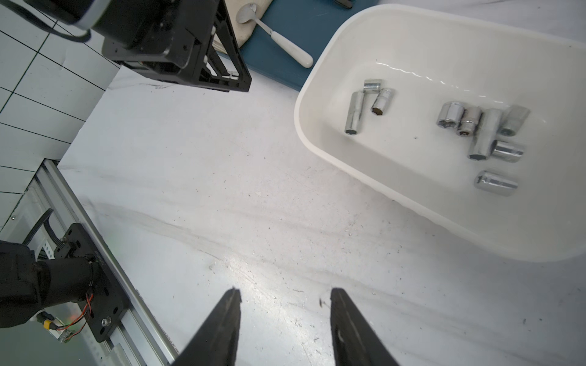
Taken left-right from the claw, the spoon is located 7 cm left.
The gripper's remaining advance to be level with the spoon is 36 cm.
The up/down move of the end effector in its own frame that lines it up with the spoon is 17 cm up.
